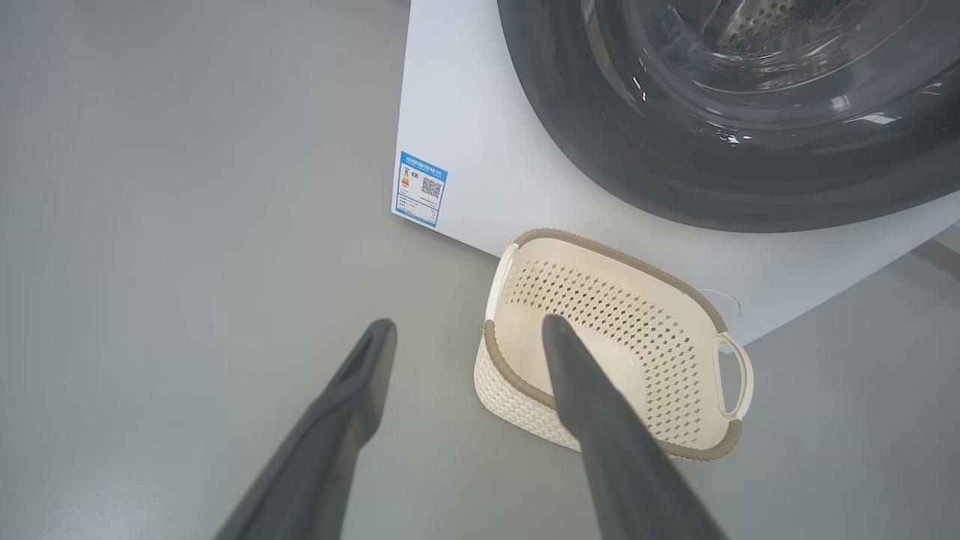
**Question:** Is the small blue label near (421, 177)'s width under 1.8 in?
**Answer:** No

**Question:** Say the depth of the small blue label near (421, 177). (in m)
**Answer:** 0.463 m

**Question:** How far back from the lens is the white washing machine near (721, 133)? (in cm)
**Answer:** 31.3 cm

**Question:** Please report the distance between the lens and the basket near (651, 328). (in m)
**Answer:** 0.483 m

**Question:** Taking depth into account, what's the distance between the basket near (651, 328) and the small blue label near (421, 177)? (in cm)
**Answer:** 35.9 cm

